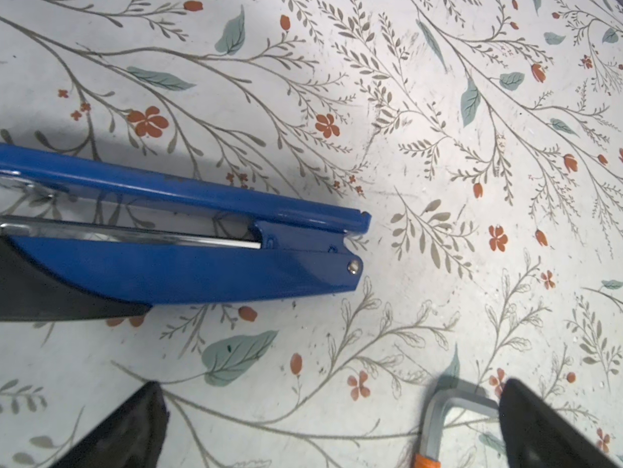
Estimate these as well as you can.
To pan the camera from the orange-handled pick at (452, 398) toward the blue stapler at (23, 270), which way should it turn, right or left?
Left
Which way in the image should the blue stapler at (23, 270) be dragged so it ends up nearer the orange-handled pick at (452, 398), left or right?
Right
